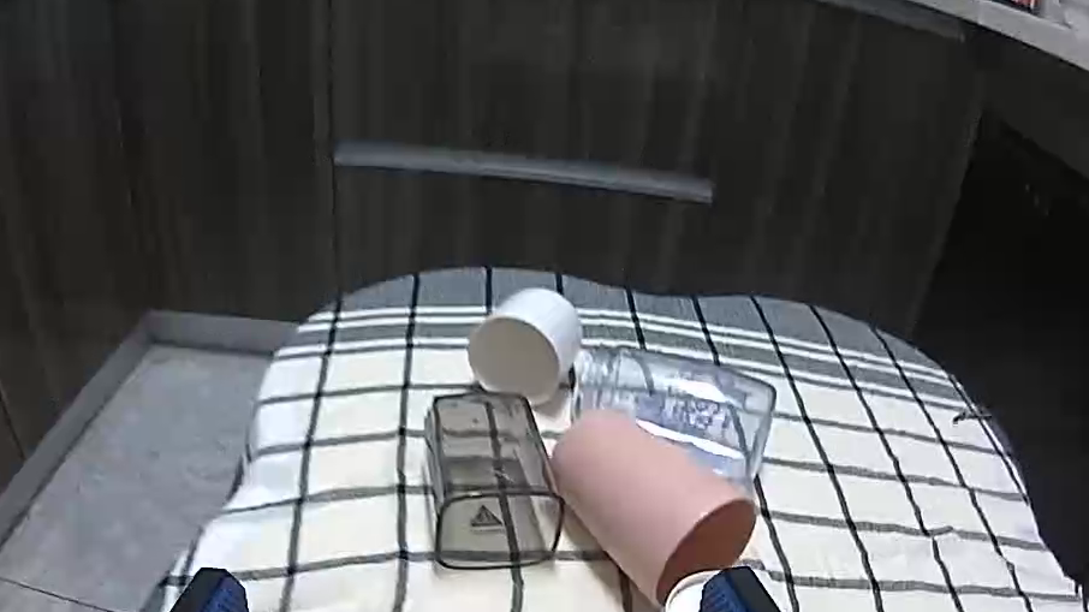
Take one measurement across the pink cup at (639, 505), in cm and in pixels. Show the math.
Actual size ≈ 6.8 cm
Edge pixels: (596, 545), (691, 458)
Size in the image = √((691 − 596)² + (545 − 458)²) = 129 px
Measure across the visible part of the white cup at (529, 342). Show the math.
Actual size ≈ 7.1 cm
Edge pixels: (476, 325), (575, 358)
Size in the image = √((575 − 476)² + (358 − 325)²) = 104 px
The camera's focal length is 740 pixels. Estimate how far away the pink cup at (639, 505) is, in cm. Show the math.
Depth = focal length × actual size ÷ size in the image = 740 × 6.8 ÷ 129 = 39.0 cm
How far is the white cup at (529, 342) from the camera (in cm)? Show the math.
Depth = focal length × actual size ÷ size in the image = 740 × 7.1 ÷ 104 = 50.5 cm
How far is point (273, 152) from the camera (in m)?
1.128
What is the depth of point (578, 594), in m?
0.388
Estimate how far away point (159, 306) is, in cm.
133.8
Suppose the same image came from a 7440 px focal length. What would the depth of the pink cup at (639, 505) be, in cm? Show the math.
Depth = focal length × actual size ÷ size in the image = 7440 × 6.8 ÷ 129 = 392.2 cm
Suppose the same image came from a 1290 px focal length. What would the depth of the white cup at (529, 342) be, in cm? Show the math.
Depth = focal length × actual size ÷ size in the image = 1290 × 7.1 ÷ 104 = 88.1 cm
